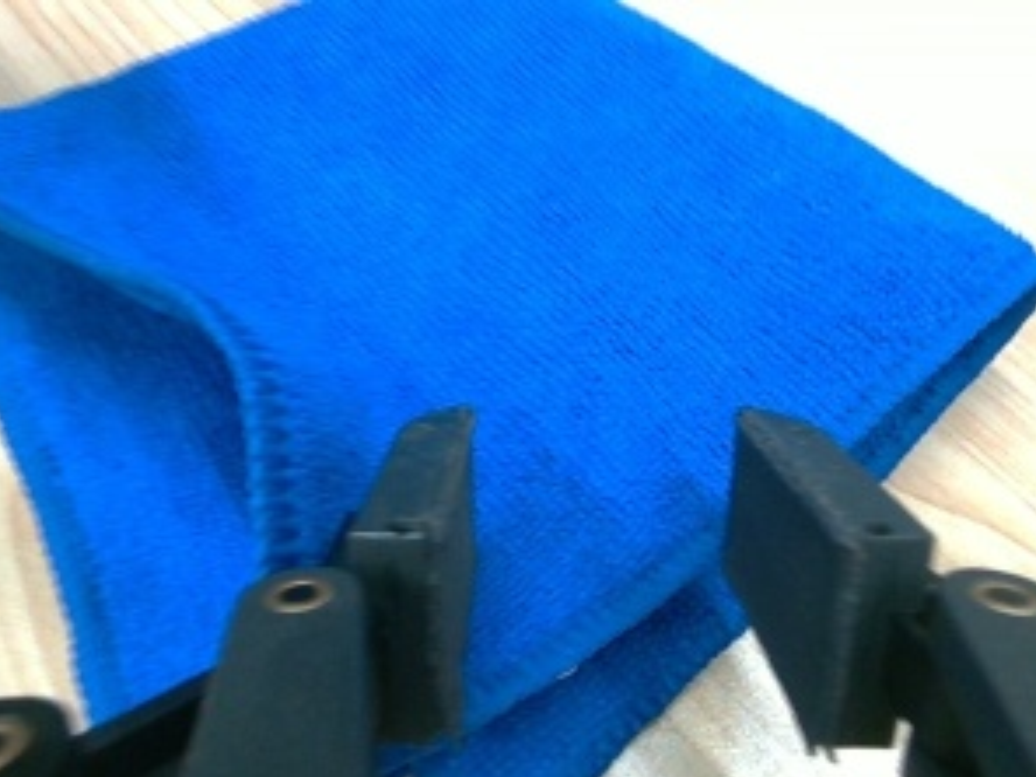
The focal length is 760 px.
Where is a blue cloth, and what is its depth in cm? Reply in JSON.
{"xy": [393, 211], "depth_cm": 14.5}
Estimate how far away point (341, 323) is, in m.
0.126
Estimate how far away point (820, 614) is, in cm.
6.9
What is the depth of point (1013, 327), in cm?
13.5
